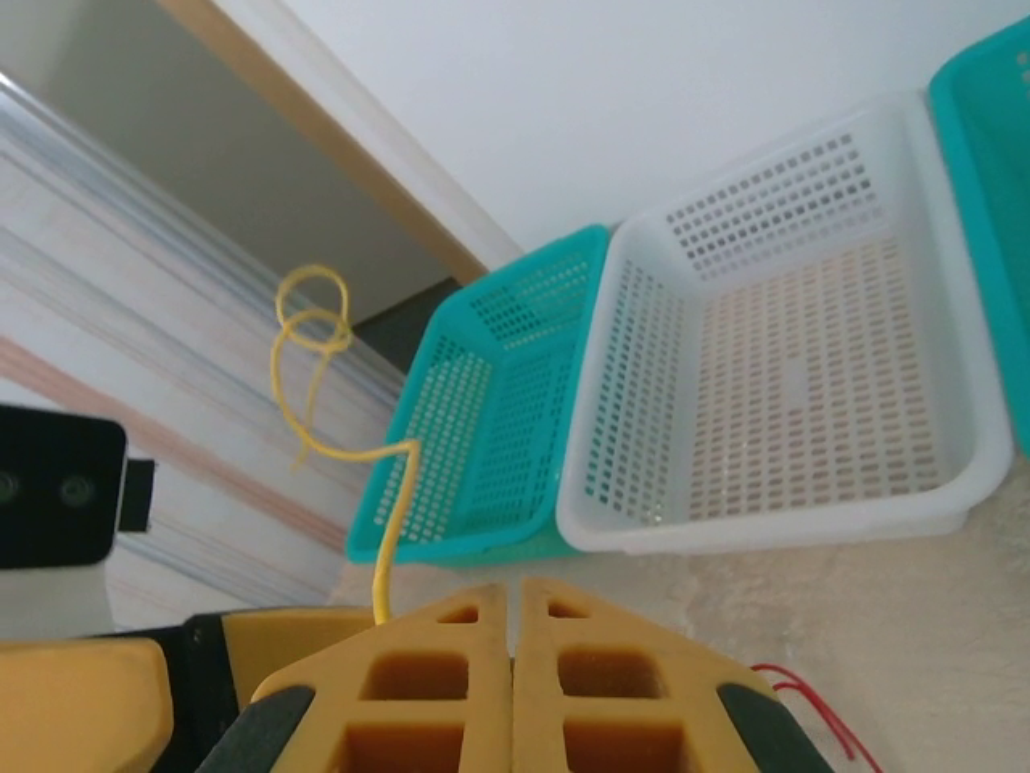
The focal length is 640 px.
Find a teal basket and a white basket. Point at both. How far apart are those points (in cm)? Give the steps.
Teal basket: pixel (488, 395), depth ≈ 78.1 cm
White basket: pixel (789, 382), depth ≈ 50.1 cm
Offset across the image ≈ 24.9 cm
Depth offset = 78.1 - 50.1 = 28.0 cm
Total distance = sqrt(offset across the image^2 + depth offset^2) = sqrt(24.9^2 + 28.0^2) = 37.5 cm
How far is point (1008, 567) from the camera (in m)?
0.345
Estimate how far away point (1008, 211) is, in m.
0.387
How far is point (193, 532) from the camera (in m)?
0.750
